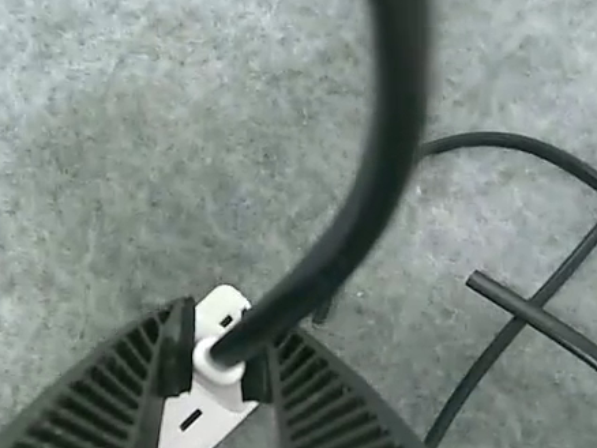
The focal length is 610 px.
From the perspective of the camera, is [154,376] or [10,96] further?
[10,96]

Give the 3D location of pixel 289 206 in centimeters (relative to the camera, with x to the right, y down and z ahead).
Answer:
(-0.3, -0.5, 18.8)

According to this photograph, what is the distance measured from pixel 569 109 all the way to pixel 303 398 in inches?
5.47

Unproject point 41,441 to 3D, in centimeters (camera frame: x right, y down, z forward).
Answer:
(-3.6, 3.1, 8.5)

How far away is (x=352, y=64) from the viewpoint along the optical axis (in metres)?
0.199

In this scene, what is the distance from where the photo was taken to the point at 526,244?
18.5 cm

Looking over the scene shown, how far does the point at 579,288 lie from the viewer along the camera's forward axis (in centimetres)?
18.2

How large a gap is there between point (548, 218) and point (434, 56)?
0.062 metres

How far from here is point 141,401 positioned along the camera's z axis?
9.7cm

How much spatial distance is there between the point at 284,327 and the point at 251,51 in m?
0.119

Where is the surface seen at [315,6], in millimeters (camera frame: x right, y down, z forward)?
(6, -72, 205)

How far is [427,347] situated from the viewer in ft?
0.584

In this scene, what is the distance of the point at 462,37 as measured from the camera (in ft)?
0.660

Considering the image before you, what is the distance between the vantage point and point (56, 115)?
197 mm

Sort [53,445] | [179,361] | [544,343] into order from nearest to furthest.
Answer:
1. [53,445]
2. [179,361]
3. [544,343]

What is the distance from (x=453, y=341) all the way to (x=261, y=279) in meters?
0.058

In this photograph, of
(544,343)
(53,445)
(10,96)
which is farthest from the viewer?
(10,96)

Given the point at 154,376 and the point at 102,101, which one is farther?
the point at 102,101

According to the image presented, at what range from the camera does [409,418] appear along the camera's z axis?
0.570 ft

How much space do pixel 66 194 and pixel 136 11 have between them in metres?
0.067

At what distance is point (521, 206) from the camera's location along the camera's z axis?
18.7cm

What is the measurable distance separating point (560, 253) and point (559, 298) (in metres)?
0.013

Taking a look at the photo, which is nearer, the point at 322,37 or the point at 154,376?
the point at 154,376
